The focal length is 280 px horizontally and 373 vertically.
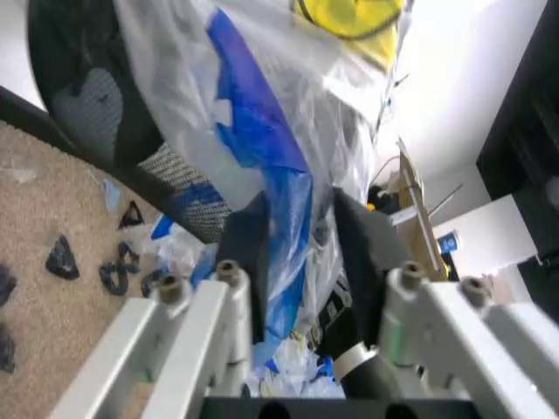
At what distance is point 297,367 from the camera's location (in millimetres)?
783

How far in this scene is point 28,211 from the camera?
1.430ft

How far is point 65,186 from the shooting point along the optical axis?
1.639 ft

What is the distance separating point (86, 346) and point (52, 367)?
5.2cm

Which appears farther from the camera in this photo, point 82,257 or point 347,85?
point 82,257

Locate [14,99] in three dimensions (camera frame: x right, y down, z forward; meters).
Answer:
(-0.395, -0.125, 0.421)

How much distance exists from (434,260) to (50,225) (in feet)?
5.014

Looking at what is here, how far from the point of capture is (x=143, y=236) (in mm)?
602

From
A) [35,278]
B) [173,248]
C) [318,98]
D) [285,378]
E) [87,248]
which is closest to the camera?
[318,98]

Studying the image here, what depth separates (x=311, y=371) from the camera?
0.803 m

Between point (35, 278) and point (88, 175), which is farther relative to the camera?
point (88, 175)

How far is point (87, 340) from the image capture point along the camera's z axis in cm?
46.6

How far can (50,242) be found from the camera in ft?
1.487

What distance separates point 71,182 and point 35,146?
0.067m

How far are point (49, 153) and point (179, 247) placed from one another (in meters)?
0.259

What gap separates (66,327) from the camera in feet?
1.452

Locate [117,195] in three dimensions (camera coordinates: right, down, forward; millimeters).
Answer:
(-339, -24, 593)
